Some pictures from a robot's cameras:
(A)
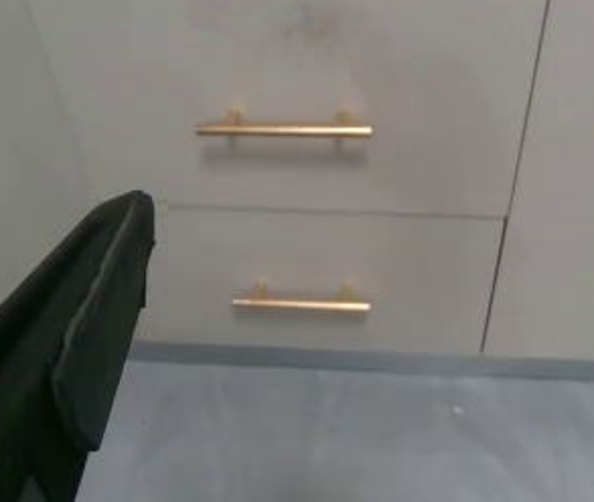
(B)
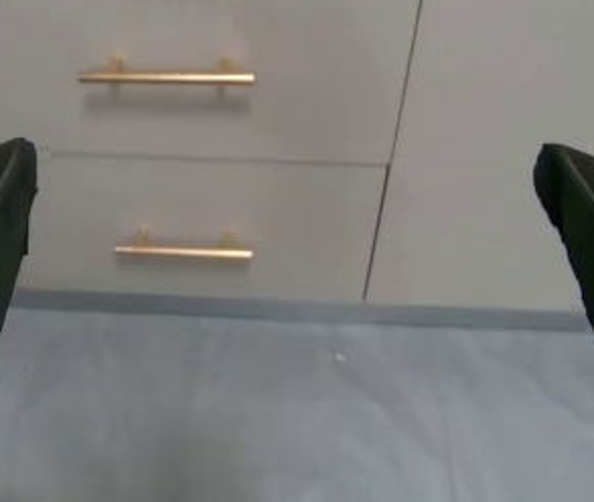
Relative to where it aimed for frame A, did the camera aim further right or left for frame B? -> right
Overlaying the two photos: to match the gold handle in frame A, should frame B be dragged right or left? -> right
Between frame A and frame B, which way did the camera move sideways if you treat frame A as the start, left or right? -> right
